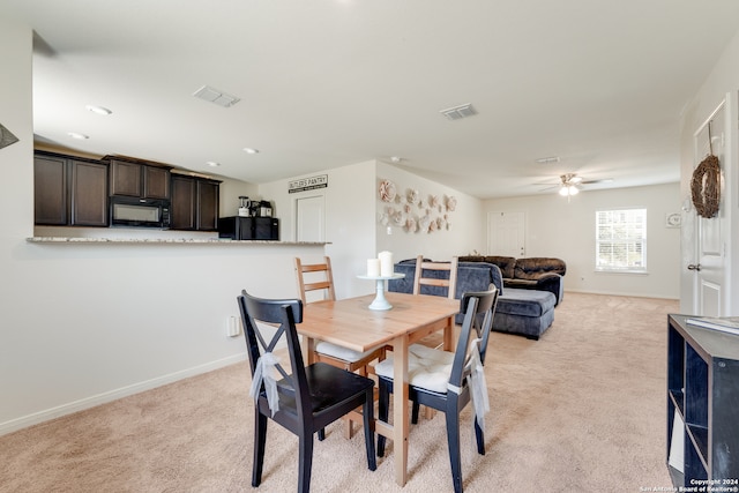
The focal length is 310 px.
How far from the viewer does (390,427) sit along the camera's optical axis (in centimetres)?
145

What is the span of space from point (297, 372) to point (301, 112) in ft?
8.08

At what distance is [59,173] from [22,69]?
2.80 m

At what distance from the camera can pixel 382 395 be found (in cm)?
156

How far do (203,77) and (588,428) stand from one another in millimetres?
3458

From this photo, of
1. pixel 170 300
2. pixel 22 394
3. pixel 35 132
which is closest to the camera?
pixel 22 394

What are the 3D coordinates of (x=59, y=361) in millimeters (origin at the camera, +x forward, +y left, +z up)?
(1953, 1970, -734)

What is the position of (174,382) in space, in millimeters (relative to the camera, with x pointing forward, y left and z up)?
(2445, 1548, -1084)

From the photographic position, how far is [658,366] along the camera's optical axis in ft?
9.07

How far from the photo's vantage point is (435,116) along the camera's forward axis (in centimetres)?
293

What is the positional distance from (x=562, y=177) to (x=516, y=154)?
190 cm

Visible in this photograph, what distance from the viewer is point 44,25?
1733 mm

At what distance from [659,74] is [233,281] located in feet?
12.2

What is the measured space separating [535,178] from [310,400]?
575 cm

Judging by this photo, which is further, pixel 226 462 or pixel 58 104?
pixel 58 104

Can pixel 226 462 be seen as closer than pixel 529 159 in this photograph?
Yes

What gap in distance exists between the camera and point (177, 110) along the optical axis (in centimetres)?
282

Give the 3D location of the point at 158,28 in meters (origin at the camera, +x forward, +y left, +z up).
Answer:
(1.75, 1.20, 1.24)

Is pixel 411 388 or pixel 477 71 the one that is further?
pixel 477 71

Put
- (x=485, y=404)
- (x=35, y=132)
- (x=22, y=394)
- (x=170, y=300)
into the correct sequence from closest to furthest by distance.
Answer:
(x=485, y=404), (x=22, y=394), (x=170, y=300), (x=35, y=132)

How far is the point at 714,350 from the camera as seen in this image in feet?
2.87

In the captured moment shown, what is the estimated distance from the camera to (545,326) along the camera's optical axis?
3.82 metres

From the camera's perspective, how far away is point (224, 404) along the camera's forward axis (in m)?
2.12
